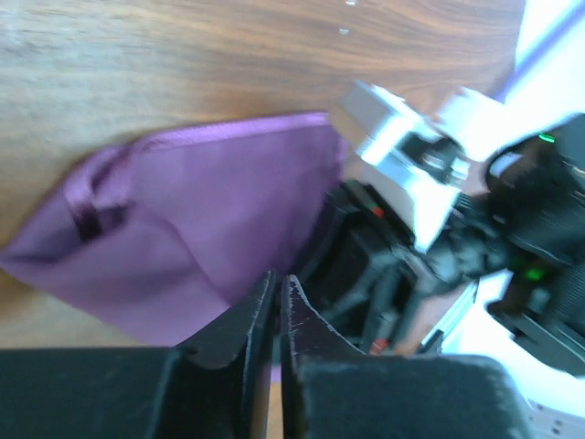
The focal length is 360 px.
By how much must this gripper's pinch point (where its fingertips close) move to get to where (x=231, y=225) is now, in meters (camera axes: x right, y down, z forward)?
(-0.031, -0.023, 0.059)

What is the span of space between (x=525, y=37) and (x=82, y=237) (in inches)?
26.13

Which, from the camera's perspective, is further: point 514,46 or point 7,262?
point 514,46

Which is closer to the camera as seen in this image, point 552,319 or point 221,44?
point 221,44

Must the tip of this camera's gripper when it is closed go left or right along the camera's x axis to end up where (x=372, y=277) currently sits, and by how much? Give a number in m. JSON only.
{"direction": "right", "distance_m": 0.045}

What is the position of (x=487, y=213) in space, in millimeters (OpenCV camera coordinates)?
(113, -5, 211)

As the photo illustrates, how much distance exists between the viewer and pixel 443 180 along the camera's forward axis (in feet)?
0.515

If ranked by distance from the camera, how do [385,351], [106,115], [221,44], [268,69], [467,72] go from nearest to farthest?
[106,115] → [221,44] → [268,69] → [385,351] → [467,72]

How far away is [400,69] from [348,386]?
314 mm

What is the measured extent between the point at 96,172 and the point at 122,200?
1.5cm

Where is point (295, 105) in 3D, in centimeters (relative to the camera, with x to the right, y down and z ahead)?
(-0.2, -7.2, 21.9)

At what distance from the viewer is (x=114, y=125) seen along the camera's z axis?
0.145m

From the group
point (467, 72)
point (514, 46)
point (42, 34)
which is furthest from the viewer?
point (514, 46)

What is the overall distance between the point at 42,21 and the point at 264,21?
10.3cm

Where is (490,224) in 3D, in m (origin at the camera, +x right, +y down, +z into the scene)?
(0.114, 0.001, 0.210)

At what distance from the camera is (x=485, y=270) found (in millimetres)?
218

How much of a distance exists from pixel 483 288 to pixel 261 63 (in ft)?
2.396

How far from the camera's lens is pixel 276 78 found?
20.2 cm

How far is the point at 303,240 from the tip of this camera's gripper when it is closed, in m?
0.116

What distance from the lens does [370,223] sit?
188 millimetres

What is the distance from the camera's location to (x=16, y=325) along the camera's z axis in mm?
138

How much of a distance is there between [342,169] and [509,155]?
0.375 feet

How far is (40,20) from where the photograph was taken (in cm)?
11.9

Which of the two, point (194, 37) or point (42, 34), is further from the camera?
point (194, 37)

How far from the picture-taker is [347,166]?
279mm

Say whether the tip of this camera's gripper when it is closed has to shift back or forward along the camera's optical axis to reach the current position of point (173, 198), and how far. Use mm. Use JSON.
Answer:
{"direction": "forward", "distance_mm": 25}

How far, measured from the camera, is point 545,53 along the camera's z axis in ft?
1.808
